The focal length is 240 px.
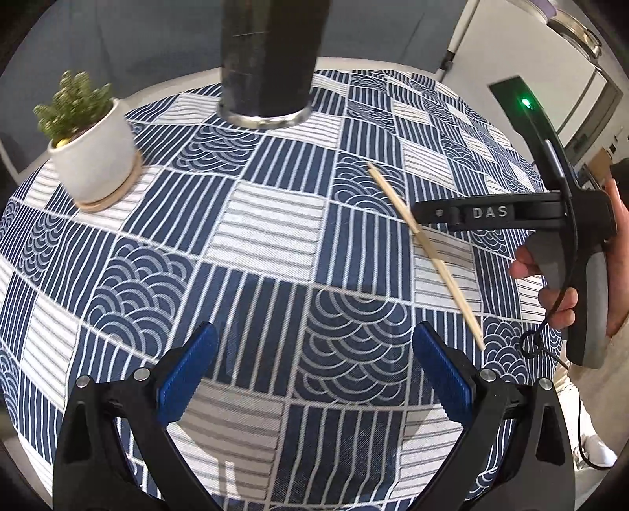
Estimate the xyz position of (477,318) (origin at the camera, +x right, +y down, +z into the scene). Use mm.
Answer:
(139, 52, 165)

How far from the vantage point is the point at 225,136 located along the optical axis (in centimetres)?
20.9

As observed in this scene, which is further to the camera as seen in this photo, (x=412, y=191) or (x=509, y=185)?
(x=509, y=185)

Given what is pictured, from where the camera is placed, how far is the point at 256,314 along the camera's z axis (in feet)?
0.449

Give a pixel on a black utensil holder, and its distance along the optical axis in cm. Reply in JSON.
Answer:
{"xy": [271, 59], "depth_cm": 16.2}

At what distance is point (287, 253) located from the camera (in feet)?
0.526

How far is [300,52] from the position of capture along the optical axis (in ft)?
0.542

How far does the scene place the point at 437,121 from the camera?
13.38 inches

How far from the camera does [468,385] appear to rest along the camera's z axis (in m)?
0.059

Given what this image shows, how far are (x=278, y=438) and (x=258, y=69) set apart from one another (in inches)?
11.08

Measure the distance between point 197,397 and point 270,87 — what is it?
25.6cm

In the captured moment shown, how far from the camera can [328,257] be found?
0.542 feet

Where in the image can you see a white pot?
[94, 153]

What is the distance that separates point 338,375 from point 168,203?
6.75 inches

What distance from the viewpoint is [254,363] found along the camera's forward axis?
4.85 inches

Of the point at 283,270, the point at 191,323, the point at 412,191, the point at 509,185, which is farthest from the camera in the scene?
the point at 509,185

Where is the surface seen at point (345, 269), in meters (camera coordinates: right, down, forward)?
(0.022, 0.009, 0.163)

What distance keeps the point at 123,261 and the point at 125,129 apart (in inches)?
4.20
